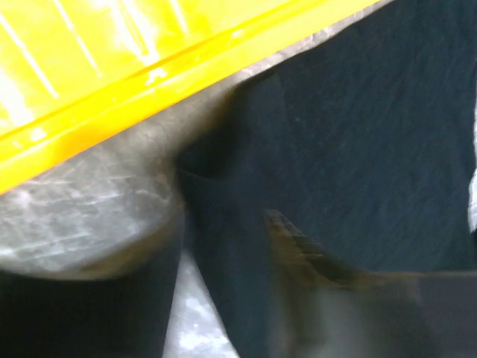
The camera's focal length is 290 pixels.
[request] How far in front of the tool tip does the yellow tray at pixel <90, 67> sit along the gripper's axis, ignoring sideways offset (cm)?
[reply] 7 cm
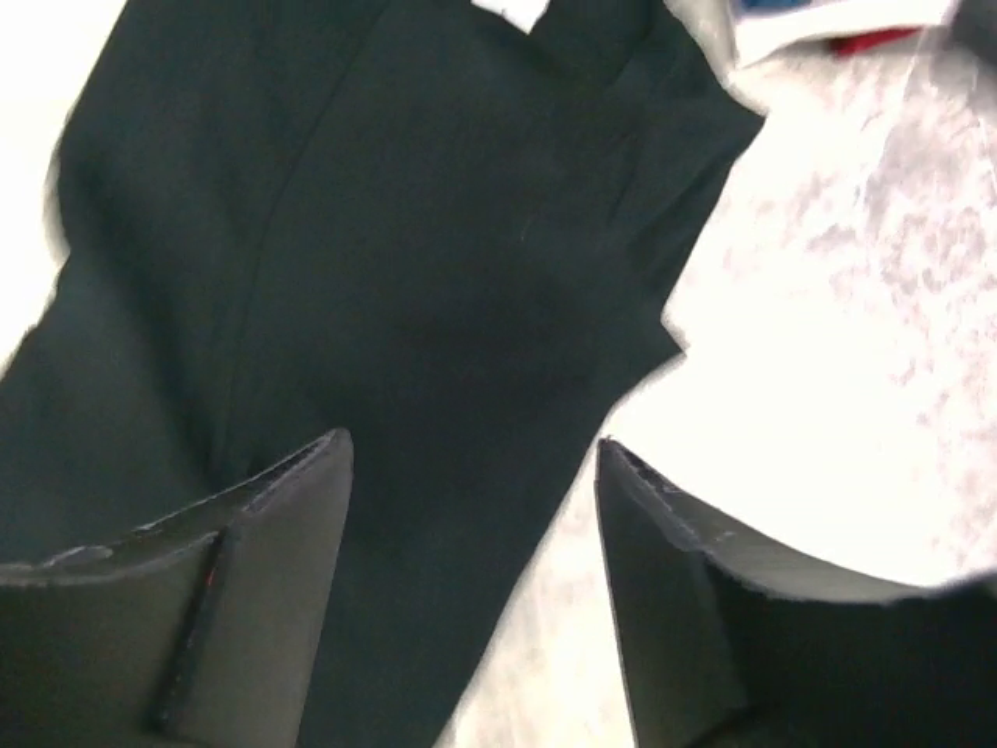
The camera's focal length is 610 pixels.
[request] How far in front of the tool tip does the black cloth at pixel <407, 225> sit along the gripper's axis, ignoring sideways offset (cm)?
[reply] 15 cm
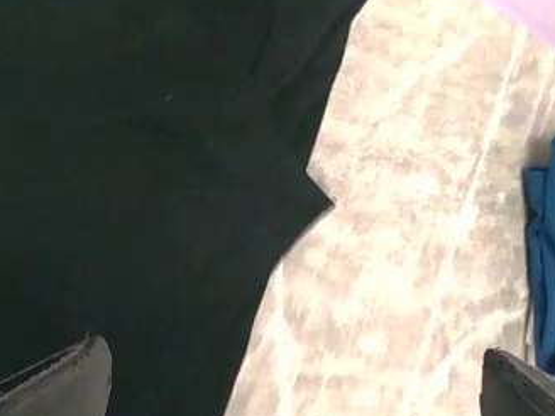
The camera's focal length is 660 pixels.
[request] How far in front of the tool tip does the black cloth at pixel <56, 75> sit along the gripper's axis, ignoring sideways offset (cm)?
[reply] 17 cm
